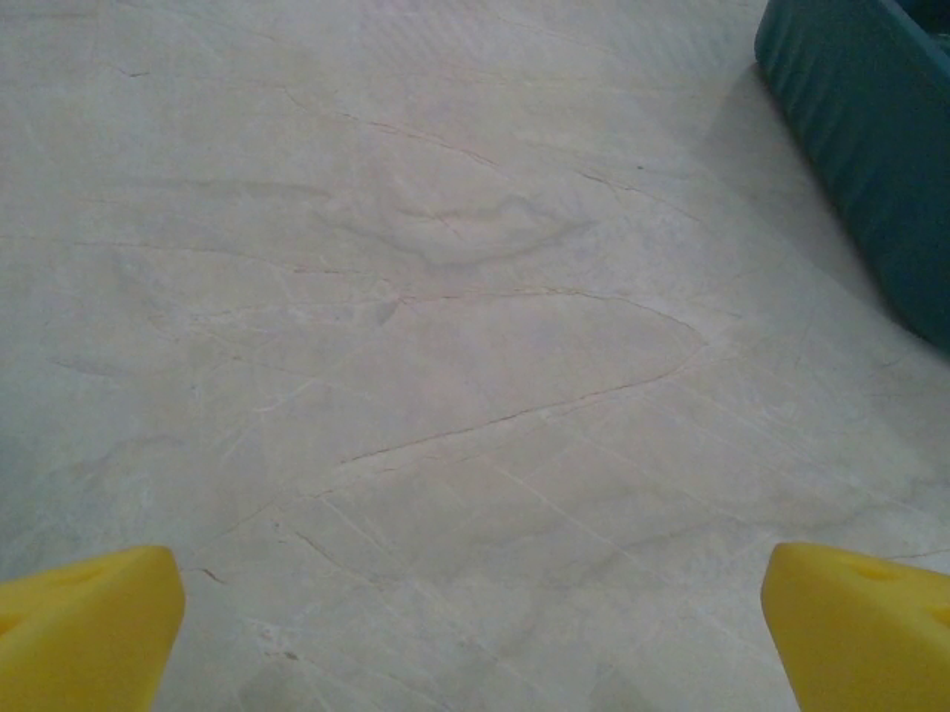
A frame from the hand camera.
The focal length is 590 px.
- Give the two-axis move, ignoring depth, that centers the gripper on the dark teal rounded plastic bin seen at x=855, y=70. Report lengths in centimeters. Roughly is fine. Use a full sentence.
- To point right at the dark teal rounded plastic bin, I need to shift 14 centimetres to the right and 7 centimetres up.
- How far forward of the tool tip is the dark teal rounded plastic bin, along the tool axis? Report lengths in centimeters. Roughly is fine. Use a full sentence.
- Depth-wise, along the approach, the dark teal rounded plastic bin lies in front of the fingers by 16 centimetres.
